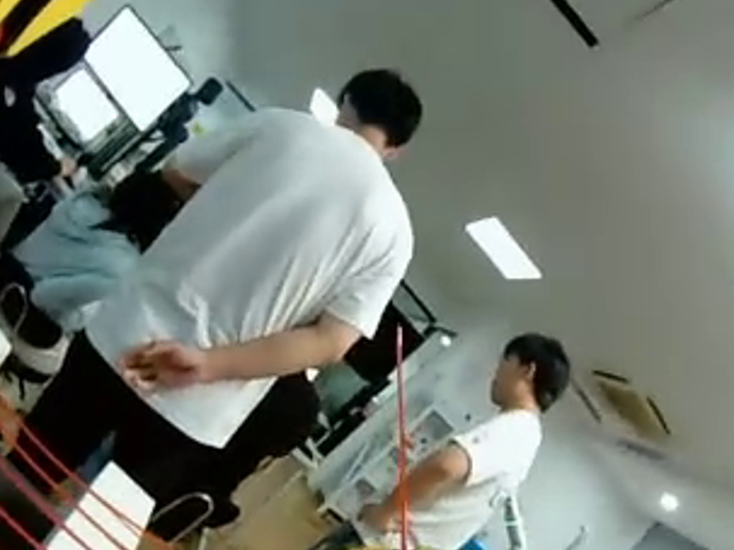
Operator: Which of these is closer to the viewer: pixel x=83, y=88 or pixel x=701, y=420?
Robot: Looking at pixel x=83, y=88 and pixel x=701, y=420, the camera sits closer to pixel x=83, y=88.
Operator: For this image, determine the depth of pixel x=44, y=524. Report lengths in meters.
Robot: Pixel x=44, y=524 appears at a camera distance of 0.40 meters.
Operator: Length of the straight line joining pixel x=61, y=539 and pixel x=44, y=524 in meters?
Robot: The distance separating pixel x=61, y=539 and pixel x=44, y=524 is roughly 0.18 meters.
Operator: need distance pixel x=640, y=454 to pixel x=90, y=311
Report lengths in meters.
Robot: The estimated distance from pixel x=90, y=311 to pixel x=640, y=454 is 4.51 meters.
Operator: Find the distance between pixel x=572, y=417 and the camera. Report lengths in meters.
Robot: Pixel x=572, y=417 is at a depth of 4.64 meters.
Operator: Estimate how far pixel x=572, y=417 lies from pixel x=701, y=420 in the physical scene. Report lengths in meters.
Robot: The vector from pixel x=701, y=420 to pixel x=572, y=417 has a length of 1.85 meters.
